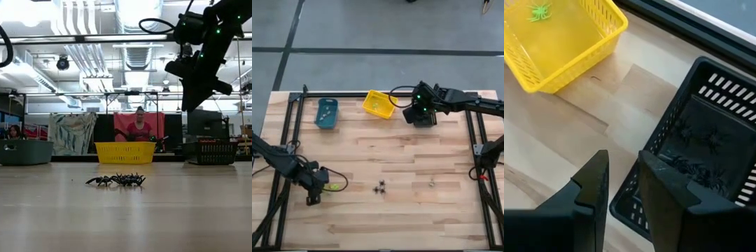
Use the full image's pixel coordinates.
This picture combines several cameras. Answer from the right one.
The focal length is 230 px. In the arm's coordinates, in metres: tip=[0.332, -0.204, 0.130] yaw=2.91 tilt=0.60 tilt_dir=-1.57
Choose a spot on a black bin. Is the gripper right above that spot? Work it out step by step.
Black bin: pixel (720, 147)
Going straight down, the gripper lands at: (636, 171)
Offset right in the picture: about 0.085 m
Offset up in the picture: about 0.023 m
Picture right, in the arm's axes = (cos(yaw), sin(yaw)) = (cos(2.91), sin(2.91)) = (-0.973, 0.230)
Picture up, in the arm's axes = (-sin(yaw), cos(yaw)) = (-0.230, -0.973)
Move = offset right * picture right + offset up * picture up = 0.085 * (-0.973, 0.230) + 0.023 * (-0.230, -0.973) = (-0.088, -0.003) m
Target = tip + move = (0.332, -0.204) + (-0.088, -0.003) = (0.244, -0.207) m
Length of the move = sqrt((-0.088)^2 + (-0.003)^2) = 0.088 m
Lined up (within 0.02 m)? 0.088 >= 0.02, so no
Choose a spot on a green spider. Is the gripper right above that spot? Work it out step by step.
Green spider: pixel (539, 12)
Going straight down, the gripper lands at: (636, 171)
Offset right in the picture: about -0.112 m
Offset up in the picture: about 0.187 m
Picture right, in the arm's axes = (cos(yaw), sin(yaw)) = (cos(2.91), sin(2.91)) = (-0.973, 0.230)
Picture up, in the arm's axes = (-sin(yaw), cos(yaw)) = (-0.230, -0.973)
Move = offset right * picture right + offset up * picture up = -0.112 * (-0.973, 0.230) + 0.187 * (-0.230, -0.973) = (0.066, -0.208) m
Target = tip + move = (0.332, -0.204) + (0.066, -0.208) = (0.398, -0.412) m
Length of the move = sqrt(0.066^2 + (-0.208)^2) = 0.218 m
Lined up (within 0.02 m)? 0.218 >= 0.02, so no
